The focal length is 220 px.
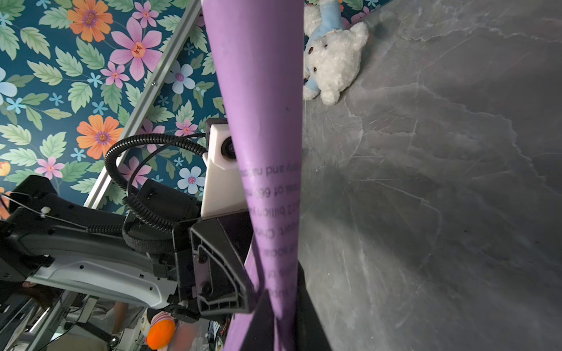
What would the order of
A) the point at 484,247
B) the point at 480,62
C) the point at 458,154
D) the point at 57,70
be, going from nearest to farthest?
1. the point at 484,247
2. the point at 458,154
3. the point at 480,62
4. the point at 57,70

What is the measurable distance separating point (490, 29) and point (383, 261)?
29.9 centimetres

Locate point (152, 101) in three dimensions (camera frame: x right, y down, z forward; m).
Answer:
(-0.360, -0.193, 0.615)

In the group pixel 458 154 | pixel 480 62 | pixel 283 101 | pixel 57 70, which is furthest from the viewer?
pixel 57 70

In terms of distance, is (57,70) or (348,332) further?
(57,70)

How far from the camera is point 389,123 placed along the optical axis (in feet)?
1.153

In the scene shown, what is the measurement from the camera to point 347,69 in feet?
1.471

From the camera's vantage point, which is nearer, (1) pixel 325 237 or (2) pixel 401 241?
(2) pixel 401 241

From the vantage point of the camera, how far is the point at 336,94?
1.586 feet

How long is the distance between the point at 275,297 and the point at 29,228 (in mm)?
331

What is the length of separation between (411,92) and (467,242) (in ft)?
0.731

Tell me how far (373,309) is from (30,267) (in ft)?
1.419

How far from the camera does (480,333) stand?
17.6 cm

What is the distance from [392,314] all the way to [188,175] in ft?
2.191

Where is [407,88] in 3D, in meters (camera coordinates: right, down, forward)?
(0.198, -0.128, 0.351)

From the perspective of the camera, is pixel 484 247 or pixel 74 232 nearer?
pixel 484 247

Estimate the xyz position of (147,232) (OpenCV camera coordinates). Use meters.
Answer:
(-0.138, 0.055, 0.229)

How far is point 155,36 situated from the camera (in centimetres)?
60.6

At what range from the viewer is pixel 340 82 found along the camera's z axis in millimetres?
463

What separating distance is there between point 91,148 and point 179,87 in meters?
0.290

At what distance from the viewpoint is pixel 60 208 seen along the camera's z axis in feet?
0.891

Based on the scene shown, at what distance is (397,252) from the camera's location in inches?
10.07

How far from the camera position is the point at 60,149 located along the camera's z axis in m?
0.580
